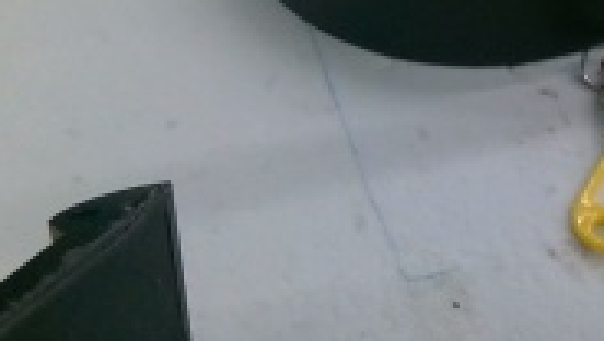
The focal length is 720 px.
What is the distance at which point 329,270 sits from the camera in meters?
0.173

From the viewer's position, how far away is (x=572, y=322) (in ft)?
0.514

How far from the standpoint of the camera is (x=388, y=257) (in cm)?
17.3

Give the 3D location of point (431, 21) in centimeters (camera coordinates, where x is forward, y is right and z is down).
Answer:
(20.0, 3.7, -4.2)

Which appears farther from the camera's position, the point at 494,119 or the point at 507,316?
the point at 494,119

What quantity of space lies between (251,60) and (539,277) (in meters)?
0.108

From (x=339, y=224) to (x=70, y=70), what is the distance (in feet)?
0.314

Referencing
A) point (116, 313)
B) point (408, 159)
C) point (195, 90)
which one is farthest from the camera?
point (195, 90)

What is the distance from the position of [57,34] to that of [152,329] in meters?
0.166

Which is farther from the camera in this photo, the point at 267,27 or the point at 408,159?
the point at 267,27

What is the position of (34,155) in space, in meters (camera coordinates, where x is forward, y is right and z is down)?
(0.204, -0.068, -0.004)

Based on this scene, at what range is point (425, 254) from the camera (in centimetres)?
17.2

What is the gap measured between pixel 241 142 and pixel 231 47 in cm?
3.9

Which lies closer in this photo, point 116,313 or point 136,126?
point 116,313

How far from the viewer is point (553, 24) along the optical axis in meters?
0.199

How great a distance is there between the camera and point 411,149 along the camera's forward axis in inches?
7.62

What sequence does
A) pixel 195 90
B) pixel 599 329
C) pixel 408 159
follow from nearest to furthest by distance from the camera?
pixel 599 329 → pixel 408 159 → pixel 195 90

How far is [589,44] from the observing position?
209mm

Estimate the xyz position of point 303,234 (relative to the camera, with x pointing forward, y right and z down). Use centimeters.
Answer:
(18.0, 0.1, 1.6)

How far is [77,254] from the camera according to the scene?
2.97 inches

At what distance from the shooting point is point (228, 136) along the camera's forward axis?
0.664ft

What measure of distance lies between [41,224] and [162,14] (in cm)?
8.1

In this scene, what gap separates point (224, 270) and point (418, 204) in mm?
50
